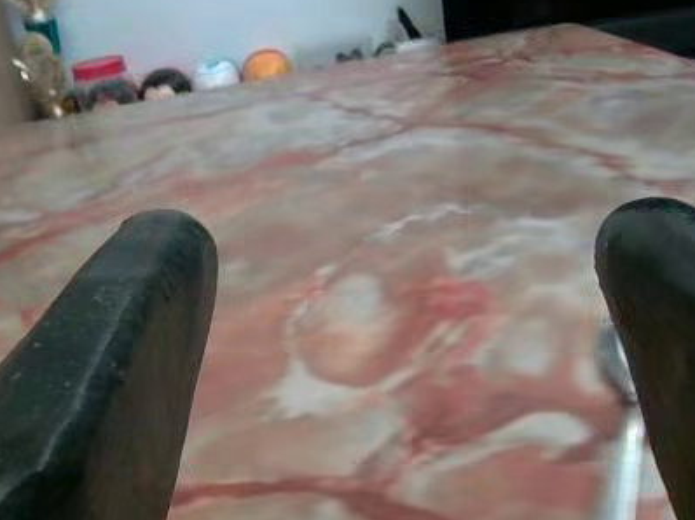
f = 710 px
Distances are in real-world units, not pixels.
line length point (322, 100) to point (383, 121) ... 12.8 cm.
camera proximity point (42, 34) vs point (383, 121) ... Point (383, 121).
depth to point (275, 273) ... 40.9 cm.
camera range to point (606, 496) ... 23.5 cm.
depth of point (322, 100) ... 74.3 cm.
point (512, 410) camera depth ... 27.7 cm.
